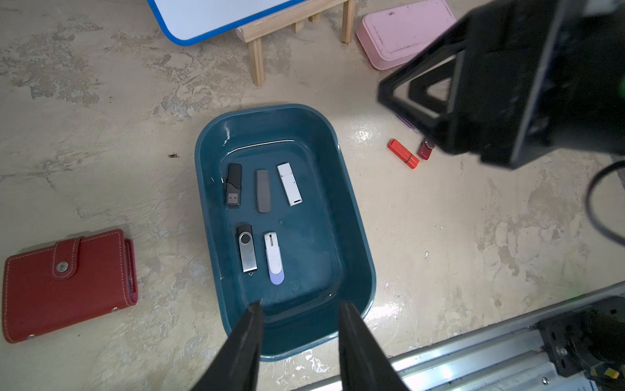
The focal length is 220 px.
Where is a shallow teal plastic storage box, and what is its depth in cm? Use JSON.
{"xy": [263, 137], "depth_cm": 30.0}
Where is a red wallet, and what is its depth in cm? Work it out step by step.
Position in the image: (70, 281)
Opposite edges: (54, 245), (78, 322)
Apparent size = √((78 - 54)² + (322 - 245)²) = 81 px
Physical size ≈ 7.7 cm
Depth = focal length · physical size / apparent size = 220 · 7.7 / 81 = 20.9 cm
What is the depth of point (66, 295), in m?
0.22
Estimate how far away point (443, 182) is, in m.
0.37
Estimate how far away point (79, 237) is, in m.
0.23
